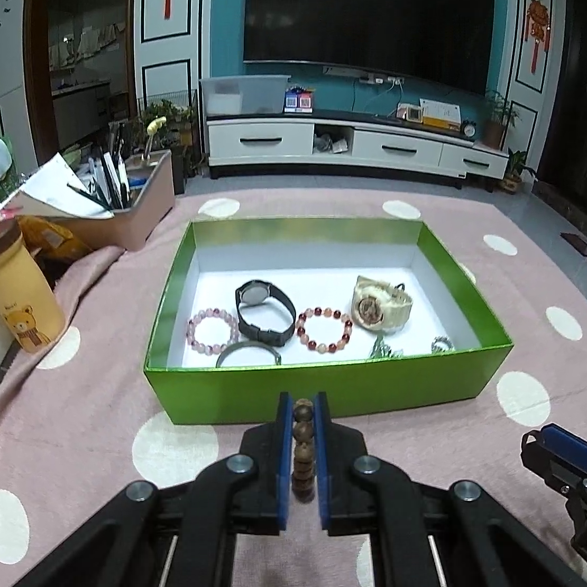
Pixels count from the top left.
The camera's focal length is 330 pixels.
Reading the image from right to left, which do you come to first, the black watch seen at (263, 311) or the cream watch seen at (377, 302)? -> the cream watch
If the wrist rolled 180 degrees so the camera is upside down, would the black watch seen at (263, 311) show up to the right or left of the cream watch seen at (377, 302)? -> right
